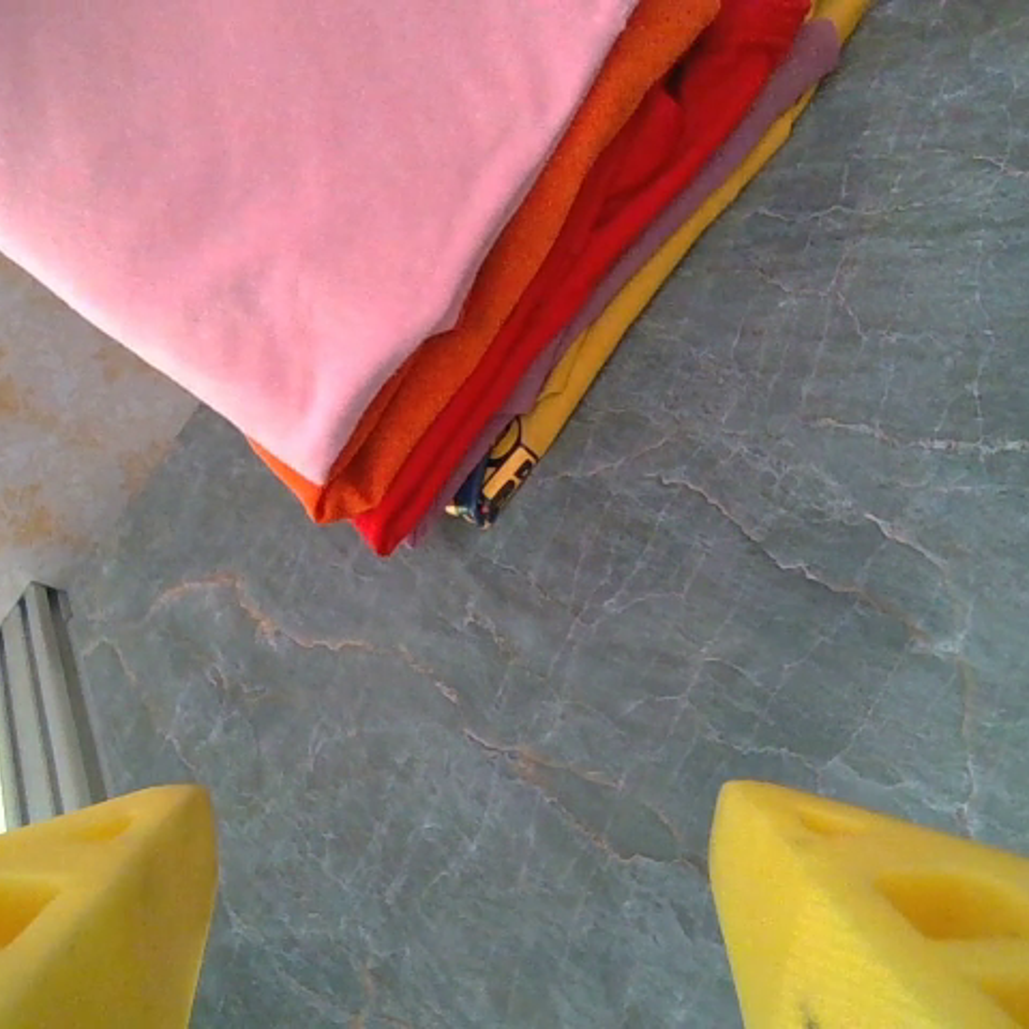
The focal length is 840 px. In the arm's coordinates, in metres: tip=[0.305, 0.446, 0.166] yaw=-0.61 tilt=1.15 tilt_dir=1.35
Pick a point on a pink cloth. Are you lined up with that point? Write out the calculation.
Pink cloth: pixel (266, 191)
Where the gripper would land if it went straight down: (868, 919)
Gap right in the image ≈ -0.071 m
Gap up in the image ≈ 0.168 m
Image right, in the arm's axes = (cos(yaw), sin(yaw)) = (cos(-0.61), sin(-0.61)) = (0.820, -0.573)
Image up, in the arm's axes = (-sin(yaw), cos(yaw)) = (0.573, 0.820)
Move = gap right × image right + gap up × image up = -0.071 × (0.820, -0.573) + 0.168 × (0.573, 0.820) = (0.038, 0.178) m
New position = tip + move = (0.305, 0.446) + (0.038, 0.178) = (0.343, 0.624) m
Length of the move = √(0.038² + 0.178²) = 0.182 m
Lined up (within 0.02 m)? 0.182 ≥ 0.02, so no
